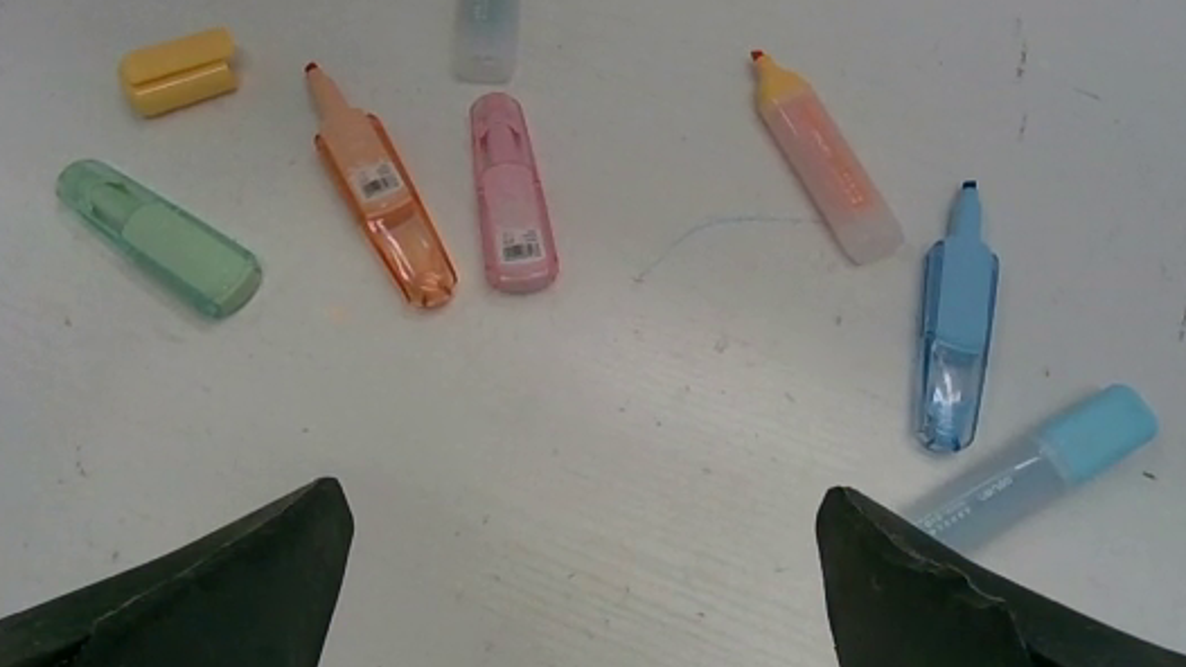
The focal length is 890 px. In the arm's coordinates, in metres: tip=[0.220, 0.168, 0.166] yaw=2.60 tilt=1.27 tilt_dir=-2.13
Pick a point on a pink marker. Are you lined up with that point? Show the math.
Pink marker: at (510, 192)
Going straight down, the gripper lands at: (575, 632)
Offset right in the image ≈ -0.028 m
Offset up in the image ≈ 0.157 m
Image right, in the arm's axes = (cos(yaw), sin(yaw)) = (cos(2.60), sin(2.60)) = (-0.857, 0.516)
Image up, in the arm's axes = (-sin(yaw), cos(yaw)) = (-0.516, -0.857)
Move = offset right × image right + offset up × image up = -0.028 × (-0.857, 0.516) + 0.157 × (-0.516, -0.857) = (-0.057, -0.149) m
Goal = tip + move = (0.220, 0.168) + (-0.057, -0.149) = (0.163, 0.019) m
Length of the move = √((-0.057)² + (-0.149)²) = 0.160 m
Lined up (within 0.02 m)? 0.160 ≥ 0.02, so no
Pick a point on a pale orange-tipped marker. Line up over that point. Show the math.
Pale orange-tipped marker: at (826, 156)
Going straight down, the gripper lands at: (575, 632)
Offset right in the image ≈ 0.094 m
Offset up in the image ≈ 0.181 m
Image right, in the arm's axes = (cos(yaw), sin(yaw)) = (cos(2.60), sin(2.60)) = (-0.857, 0.516)
Image up, in the arm's axes = (-sin(yaw), cos(yaw)) = (-0.516, -0.857)
Move = offset right × image right + offset up × image up = 0.094 × (-0.857, 0.516) + 0.181 × (-0.516, -0.857) = (-0.174, -0.107) m
Goal = tip + move = (0.220, 0.168) + (-0.174, -0.107) = (0.046, 0.061) m
Length of the move = √((-0.174)² + (-0.107)²) = 0.204 m
Lined up before moving (within 0.02 m)? 0.204 ≥ 0.02, so no
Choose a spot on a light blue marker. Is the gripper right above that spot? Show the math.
Light blue marker: at (1036, 472)
Going straight down, the gripper lands at: (575, 632)
Offset right in the image ≈ 0.158 m
Offset up in the image ≈ 0.053 m
Image right, in the arm's axes = (cos(yaw), sin(yaw)) = (cos(2.60), sin(2.60)) = (-0.857, 0.516)
Image up, in the arm's axes = (-sin(yaw), cos(yaw)) = (-0.516, -0.857)
Move = offset right × image right + offset up × image up = 0.158 × (-0.857, 0.516) + 0.053 × (-0.516, -0.857) = (-0.163, 0.036) m
Goal = tip + move = (0.220, 0.168) + (-0.163, 0.036) = (0.057, 0.204) m
Length of the move = √((-0.163)² + 0.036²) = 0.167 m
Lined up (within 0.02 m)? 0.167 ≥ 0.02, so no
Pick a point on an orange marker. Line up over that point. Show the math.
Orange marker: at (382, 203)
Going straight down, the gripper lands at: (575, 632)
Offset right in the image ≈ -0.074 m
Offset up in the image ≈ 0.150 m
Image right, in the arm's axes = (cos(yaw), sin(yaw)) = (cos(2.60), sin(2.60)) = (-0.857, 0.516)
Image up, in the arm's axes = (-sin(yaw), cos(yaw)) = (-0.516, -0.857)
Move = offset right × image right + offset up × image up = -0.074 × (-0.857, 0.516) + 0.150 × (-0.516, -0.857) = (-0.014, -0.167) m
Goal = tip + move = (0.220, 0.168) + (-0.014, -0.167) = (0.206, 0.001) m
Length of the move = √((-0.014)² + (-0.167)²) = 0.168 m
Lined up before moving (within 0.02 m)? 0.168 ≥ 0.02, so no
